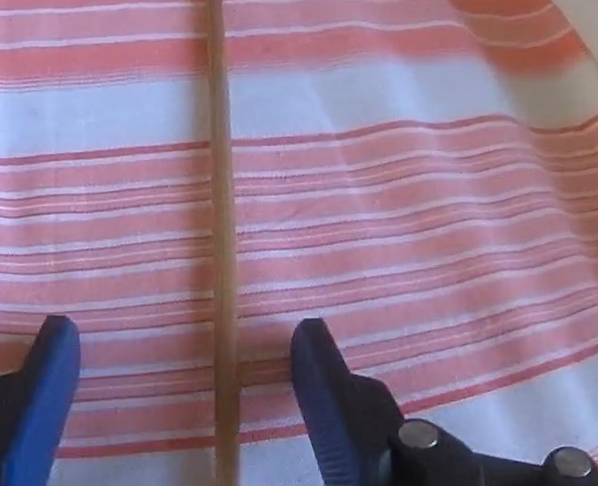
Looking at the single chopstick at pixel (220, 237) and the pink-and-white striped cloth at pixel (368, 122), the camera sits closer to the single chopstick.
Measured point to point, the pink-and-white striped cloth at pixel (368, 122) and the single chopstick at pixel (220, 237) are 6.1 centimeters apart.
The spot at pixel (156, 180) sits 14.3 centimeters from the camera.
